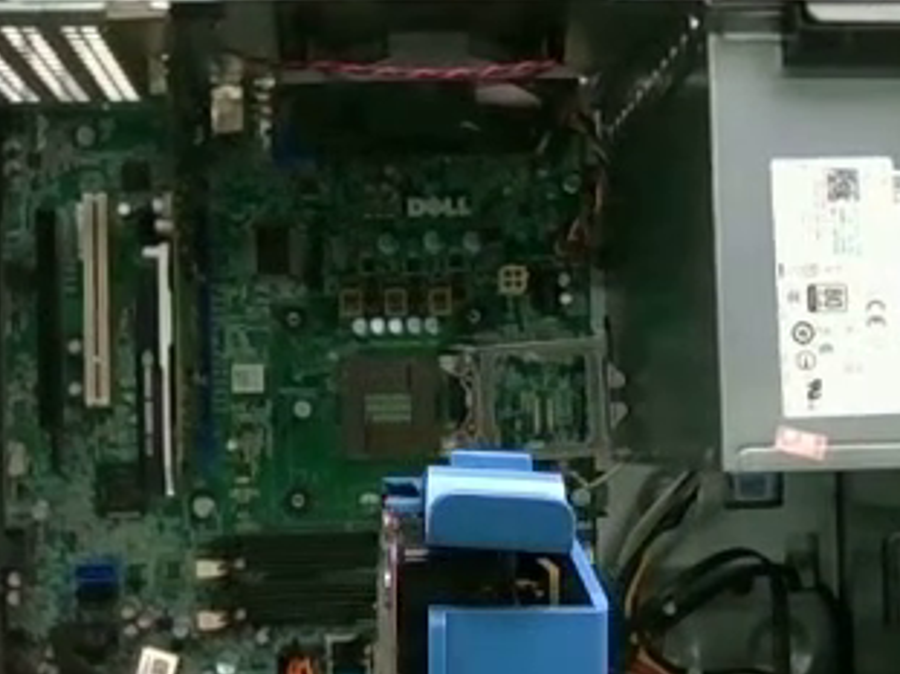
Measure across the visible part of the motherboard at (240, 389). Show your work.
Real span: about 24.5 cm
Opposite edges: (5, 391), (607, 386)
Span in pixels = sqrt((607 - 5)^2 + (391 - 386)^2) = 602 px
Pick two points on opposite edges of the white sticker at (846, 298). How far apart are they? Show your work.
Real span: about 7.7 cm
Opposite edges: (838, 159), (853, 414)
Span in pixels = sqrt((853 - 838)^2 + (414 - 159)^2) = 255 px
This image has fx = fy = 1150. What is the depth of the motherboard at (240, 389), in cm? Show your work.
Depth = focal length * real span / span in pixels = 1150 * 24.5 / 602 = 46.8 cm
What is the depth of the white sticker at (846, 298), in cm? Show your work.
Depth = focal length * real span / span in pixels = 1150 * 7.7 / 255 = 34.7 cm
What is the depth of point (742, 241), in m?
0.341
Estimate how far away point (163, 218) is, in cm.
41.4
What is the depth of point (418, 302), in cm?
47.6
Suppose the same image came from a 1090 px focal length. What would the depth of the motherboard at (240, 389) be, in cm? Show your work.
Depth = focal length * real span / span in pixels = 1090 * 24.5 / 602 = 44.4 cm
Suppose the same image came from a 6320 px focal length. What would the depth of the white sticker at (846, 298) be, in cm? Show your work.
Depth = focal length * real span / span in pixels = 6320 * 7.7 / 255 = 190.8 cm
